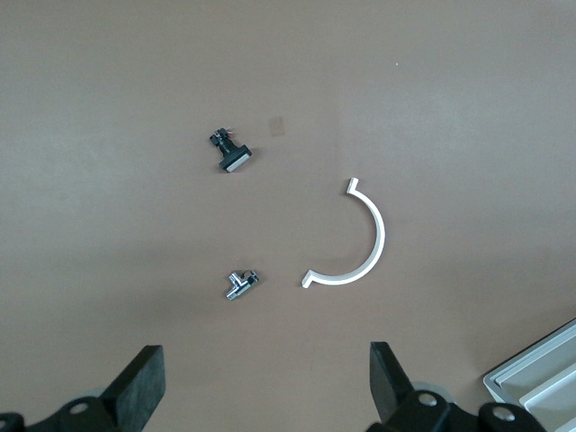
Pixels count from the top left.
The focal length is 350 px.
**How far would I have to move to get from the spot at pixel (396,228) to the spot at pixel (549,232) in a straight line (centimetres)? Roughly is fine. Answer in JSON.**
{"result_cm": 26}

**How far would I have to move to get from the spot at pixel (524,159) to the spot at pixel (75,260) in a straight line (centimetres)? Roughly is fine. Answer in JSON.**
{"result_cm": 75}

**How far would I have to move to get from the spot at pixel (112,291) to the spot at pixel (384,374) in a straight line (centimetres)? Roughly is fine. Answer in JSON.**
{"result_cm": 56}

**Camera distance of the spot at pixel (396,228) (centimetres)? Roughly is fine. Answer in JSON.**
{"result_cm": 57}

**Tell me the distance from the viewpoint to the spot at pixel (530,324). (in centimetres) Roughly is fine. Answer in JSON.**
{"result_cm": 60}

